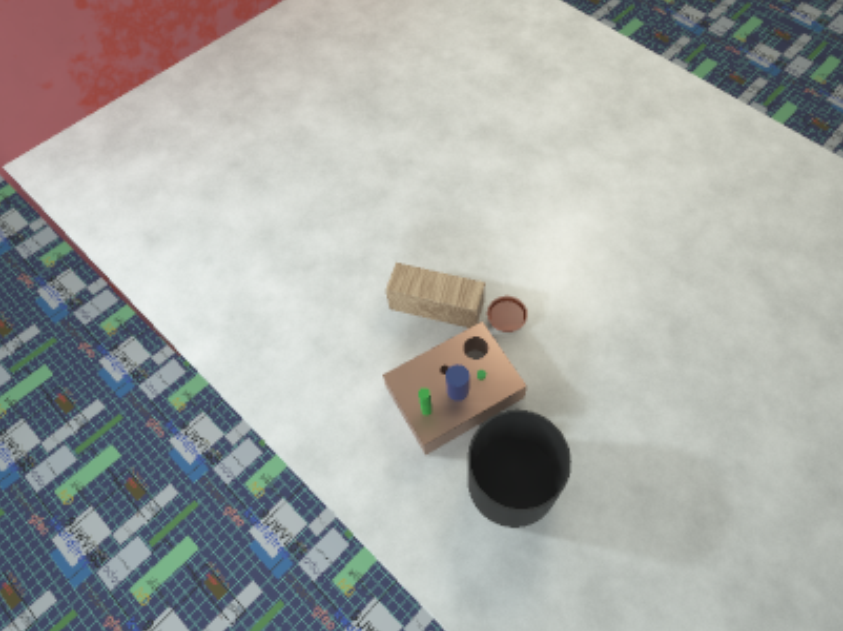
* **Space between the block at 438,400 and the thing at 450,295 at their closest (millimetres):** 10
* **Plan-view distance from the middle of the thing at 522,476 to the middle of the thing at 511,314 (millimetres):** 202
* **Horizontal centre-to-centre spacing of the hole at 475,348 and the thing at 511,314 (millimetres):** 73
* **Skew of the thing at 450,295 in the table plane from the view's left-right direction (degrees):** 17
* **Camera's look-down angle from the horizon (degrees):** 61
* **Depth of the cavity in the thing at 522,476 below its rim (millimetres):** 84
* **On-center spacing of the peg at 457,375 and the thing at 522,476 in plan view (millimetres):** 108
